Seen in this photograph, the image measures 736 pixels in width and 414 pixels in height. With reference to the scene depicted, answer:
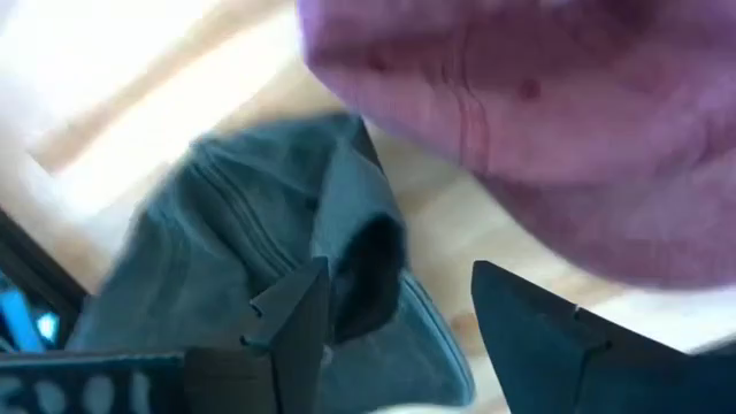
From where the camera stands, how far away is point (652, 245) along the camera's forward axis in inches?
10.22

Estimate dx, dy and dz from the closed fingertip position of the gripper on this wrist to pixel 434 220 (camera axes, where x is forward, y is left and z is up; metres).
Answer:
(0.139, -0.032, 0.013)

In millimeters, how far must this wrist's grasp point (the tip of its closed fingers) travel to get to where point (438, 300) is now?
179

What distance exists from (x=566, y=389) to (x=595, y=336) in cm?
1.0

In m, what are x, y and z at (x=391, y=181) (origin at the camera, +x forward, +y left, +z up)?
(0.238, -0.013, 0.019)

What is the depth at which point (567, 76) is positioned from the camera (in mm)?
209

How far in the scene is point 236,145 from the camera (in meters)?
0.223

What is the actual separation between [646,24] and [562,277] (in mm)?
167

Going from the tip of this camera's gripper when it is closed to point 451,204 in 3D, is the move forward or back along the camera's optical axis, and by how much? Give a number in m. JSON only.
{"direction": "forward", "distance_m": 0.134}

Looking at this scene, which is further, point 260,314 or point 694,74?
point 694,74

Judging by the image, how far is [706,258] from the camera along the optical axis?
0.262 m

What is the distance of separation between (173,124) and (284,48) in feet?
0.262

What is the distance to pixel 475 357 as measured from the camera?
0.301 metres

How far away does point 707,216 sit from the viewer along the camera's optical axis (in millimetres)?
247

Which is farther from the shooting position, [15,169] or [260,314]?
[15,169]

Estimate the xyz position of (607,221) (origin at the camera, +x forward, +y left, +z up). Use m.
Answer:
(0.251, -0.161, -0.007)

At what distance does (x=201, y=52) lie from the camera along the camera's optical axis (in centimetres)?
20.2

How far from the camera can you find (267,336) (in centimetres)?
6.2

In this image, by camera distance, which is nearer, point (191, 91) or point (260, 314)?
point (260, 314)

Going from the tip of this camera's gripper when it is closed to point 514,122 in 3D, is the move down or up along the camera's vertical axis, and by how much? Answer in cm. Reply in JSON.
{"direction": "up", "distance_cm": 6.9}

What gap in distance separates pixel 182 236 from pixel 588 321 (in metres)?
0.227

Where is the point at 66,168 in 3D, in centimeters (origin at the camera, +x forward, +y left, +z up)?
(22.6, 18.7, 2.6)

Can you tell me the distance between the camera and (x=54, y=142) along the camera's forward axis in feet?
0.718

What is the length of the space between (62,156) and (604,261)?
1.192 ft
